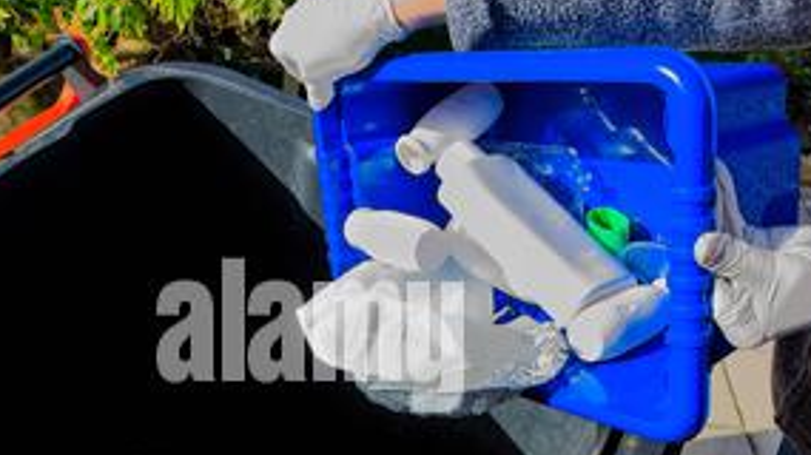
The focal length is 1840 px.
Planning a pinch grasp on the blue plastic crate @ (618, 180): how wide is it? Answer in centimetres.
27.7 cm
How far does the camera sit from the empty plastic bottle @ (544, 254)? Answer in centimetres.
135.9 cm
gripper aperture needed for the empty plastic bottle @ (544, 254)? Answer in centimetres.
7.0 cm
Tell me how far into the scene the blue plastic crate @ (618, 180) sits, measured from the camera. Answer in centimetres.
141.8 cm
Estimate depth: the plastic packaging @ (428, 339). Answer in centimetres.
143.3 cm
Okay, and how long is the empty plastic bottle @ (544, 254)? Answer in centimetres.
20.2 cm
